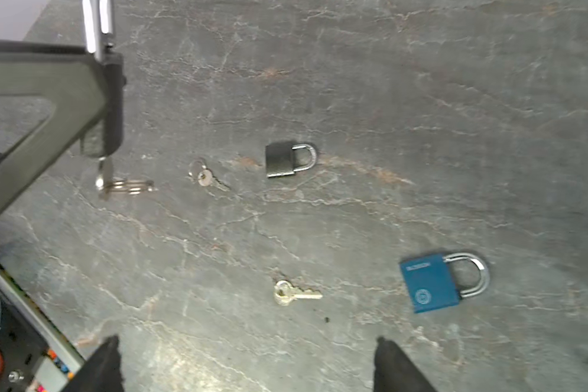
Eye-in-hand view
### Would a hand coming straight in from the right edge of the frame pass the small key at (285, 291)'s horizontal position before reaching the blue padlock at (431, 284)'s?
no

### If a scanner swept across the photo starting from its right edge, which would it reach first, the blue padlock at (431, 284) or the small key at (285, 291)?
the blue padlock

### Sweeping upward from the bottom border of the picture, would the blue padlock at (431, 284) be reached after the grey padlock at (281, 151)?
no

